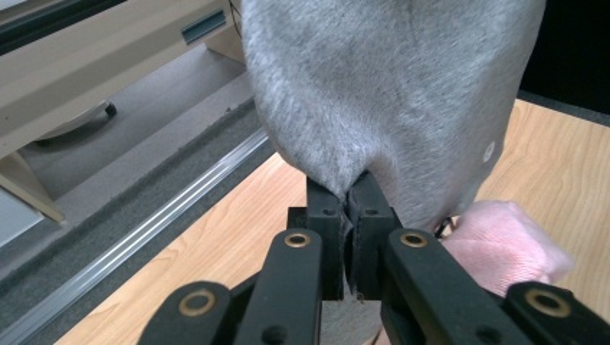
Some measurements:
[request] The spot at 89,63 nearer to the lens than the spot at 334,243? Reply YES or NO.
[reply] NO
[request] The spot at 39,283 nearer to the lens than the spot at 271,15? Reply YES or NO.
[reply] NO
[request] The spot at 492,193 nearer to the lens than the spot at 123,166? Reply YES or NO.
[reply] YES
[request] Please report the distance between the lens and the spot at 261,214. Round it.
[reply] 41 cm
